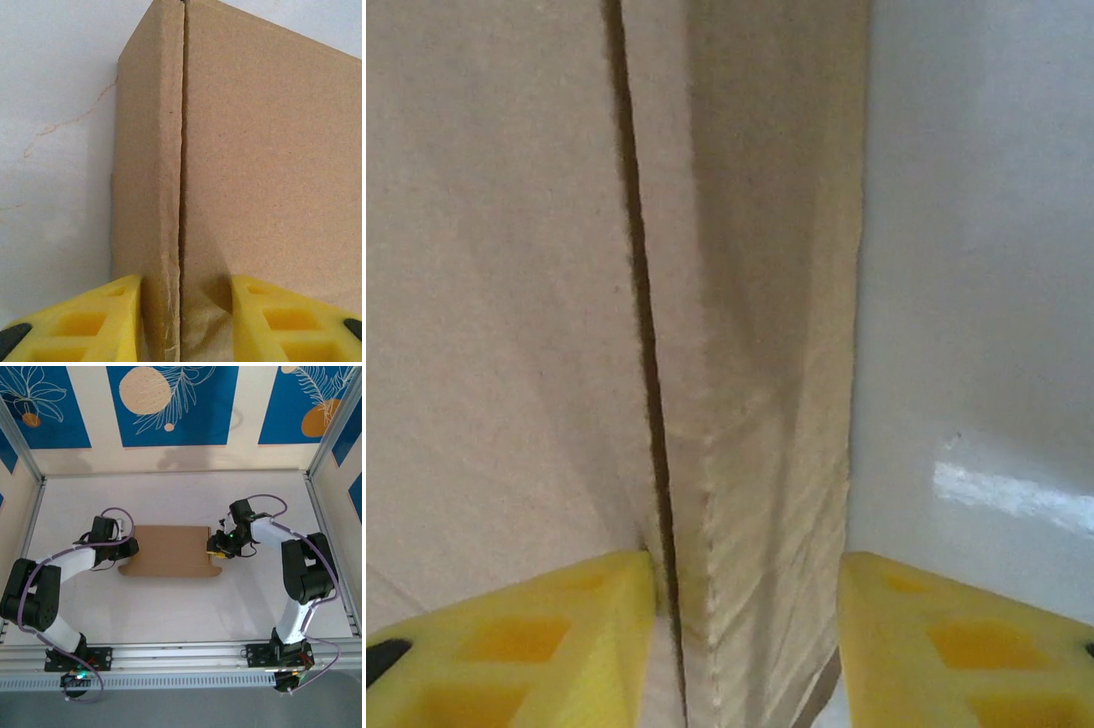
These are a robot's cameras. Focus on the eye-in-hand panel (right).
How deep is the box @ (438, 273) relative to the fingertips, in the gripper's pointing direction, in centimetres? 2.7 cm
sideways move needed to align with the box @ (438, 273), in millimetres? 52 mm to the left
